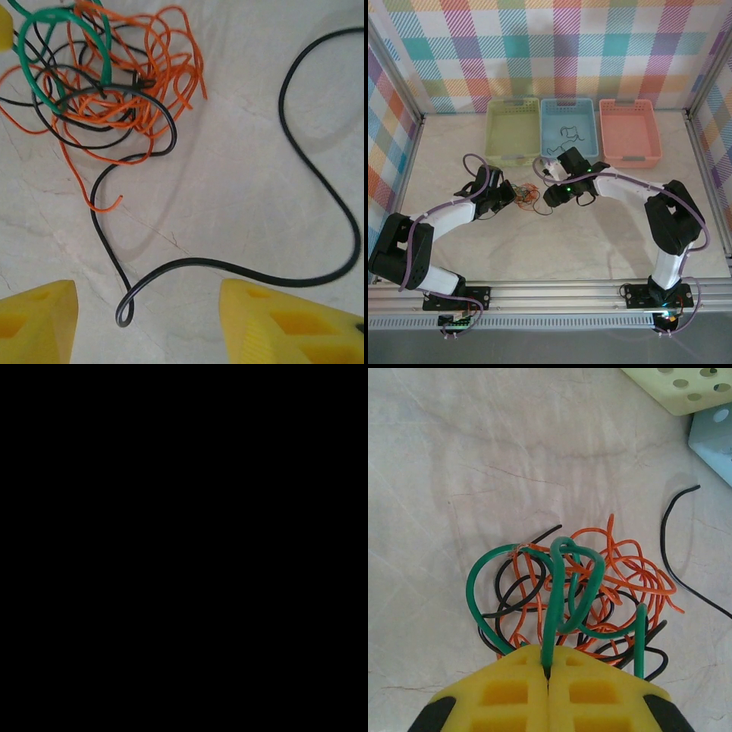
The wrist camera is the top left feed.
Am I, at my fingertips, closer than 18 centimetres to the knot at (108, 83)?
Yes
